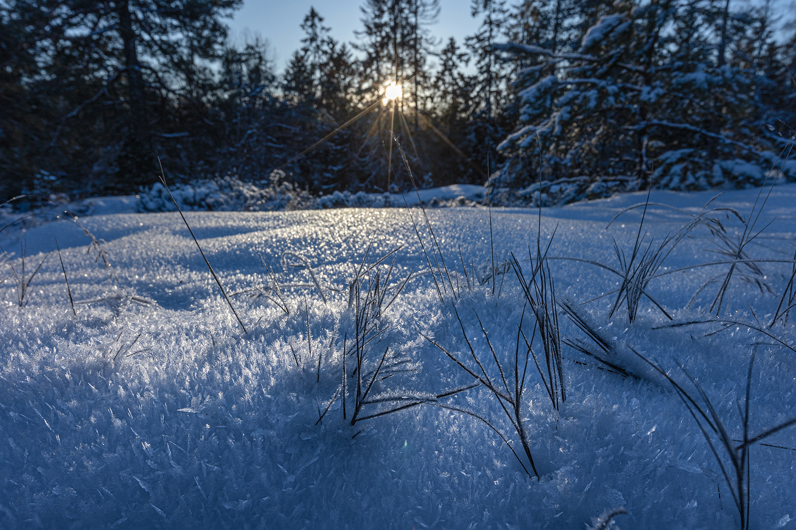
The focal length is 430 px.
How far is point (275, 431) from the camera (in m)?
0.379
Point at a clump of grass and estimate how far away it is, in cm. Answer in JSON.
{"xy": [501, 385], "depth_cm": 41.9}
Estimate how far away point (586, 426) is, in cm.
37.9
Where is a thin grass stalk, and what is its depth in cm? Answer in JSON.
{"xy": [201, 250], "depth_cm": 41.6}
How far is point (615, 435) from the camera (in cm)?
37.7
